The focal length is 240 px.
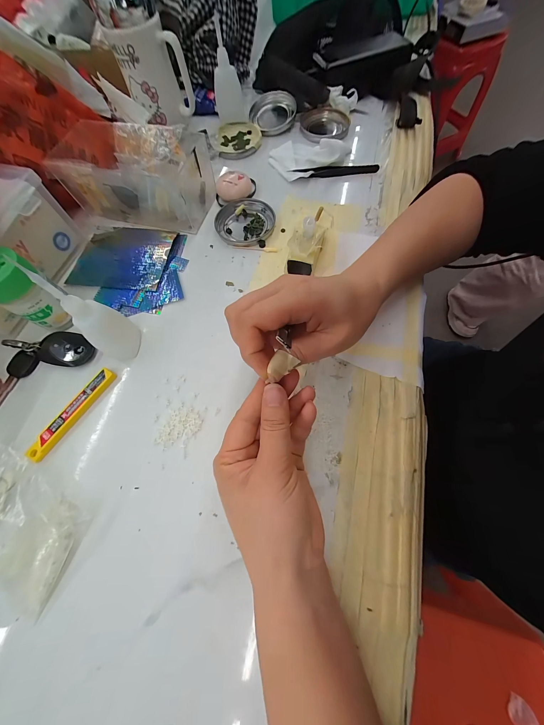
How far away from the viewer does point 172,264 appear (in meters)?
0.311

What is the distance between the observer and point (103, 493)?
0.219 m

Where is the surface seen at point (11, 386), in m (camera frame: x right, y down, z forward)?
(-0.277, 0.026, 0.259)

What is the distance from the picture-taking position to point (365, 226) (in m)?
0.322

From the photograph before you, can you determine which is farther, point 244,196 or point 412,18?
point 412,18

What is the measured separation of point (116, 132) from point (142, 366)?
310mm

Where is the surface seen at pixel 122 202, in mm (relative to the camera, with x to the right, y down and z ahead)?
(-196, -209, 319)

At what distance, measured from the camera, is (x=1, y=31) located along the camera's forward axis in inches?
9.33

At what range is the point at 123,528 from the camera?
209mm

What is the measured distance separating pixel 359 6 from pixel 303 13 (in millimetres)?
99

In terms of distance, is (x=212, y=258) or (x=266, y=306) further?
(x=212, y=258)

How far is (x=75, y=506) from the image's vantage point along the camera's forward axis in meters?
0.214

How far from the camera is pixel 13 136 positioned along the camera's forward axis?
257 millimetres

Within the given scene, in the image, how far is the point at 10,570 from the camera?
197 millimetres

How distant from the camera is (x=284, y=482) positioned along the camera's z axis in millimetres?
148

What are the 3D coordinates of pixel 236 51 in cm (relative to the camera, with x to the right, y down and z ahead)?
(-6.7, -59.2, 46.4)

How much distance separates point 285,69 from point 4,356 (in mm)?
558

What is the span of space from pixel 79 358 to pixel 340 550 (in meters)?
0.313

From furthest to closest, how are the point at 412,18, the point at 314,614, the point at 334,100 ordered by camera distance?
the point at 412,18
the point at 334,100
the point at 314,614

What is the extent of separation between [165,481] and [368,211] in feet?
1.320

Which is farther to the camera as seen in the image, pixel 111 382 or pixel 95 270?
pixel 95 270

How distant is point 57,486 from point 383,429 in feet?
0.975

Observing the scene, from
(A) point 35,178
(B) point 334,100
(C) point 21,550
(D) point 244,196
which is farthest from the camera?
(B) point 334,100
